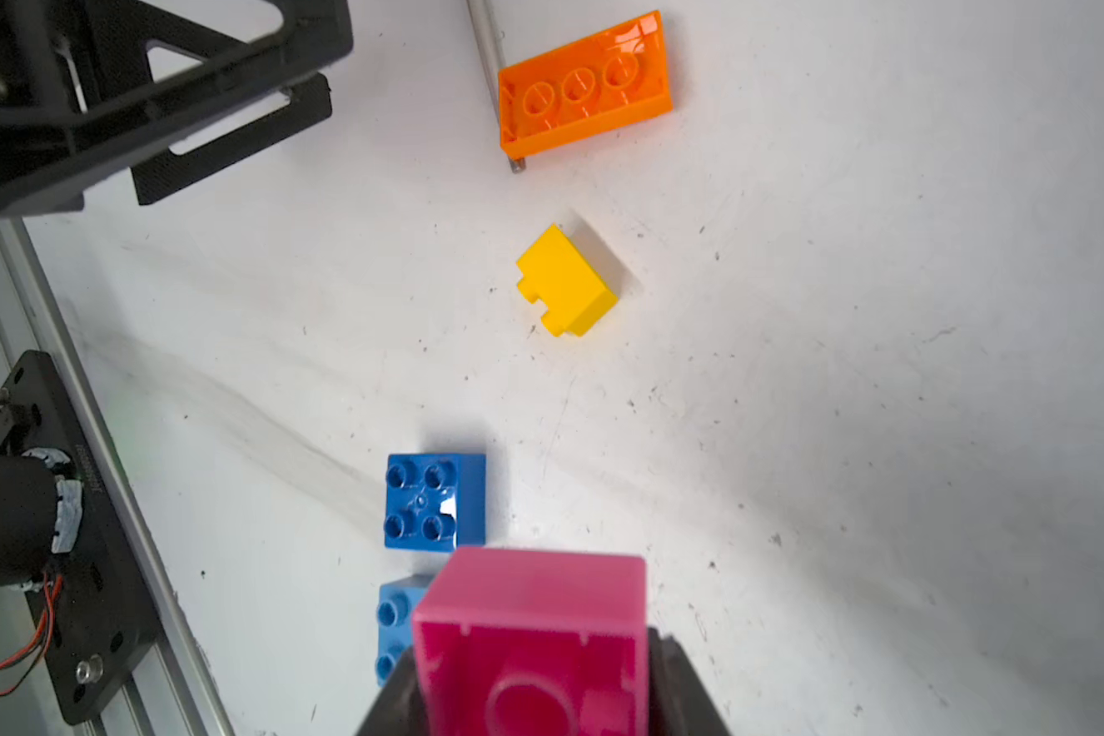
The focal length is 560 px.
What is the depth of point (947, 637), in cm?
14.6
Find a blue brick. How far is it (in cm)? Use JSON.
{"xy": [435, 502], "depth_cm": 19.5}
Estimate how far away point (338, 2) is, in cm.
12.9
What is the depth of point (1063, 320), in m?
0.147
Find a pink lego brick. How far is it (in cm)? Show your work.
Location: (532, 688)
Endpoints: (424, 701), (649, 701)
Size in the image = 649 - 424 = 225 px
Physical size ≈ 3.1 cm
Distance from the camera = focal length × physical size / size in the image = 560 × 3.1 / 225 = 7.7 cm
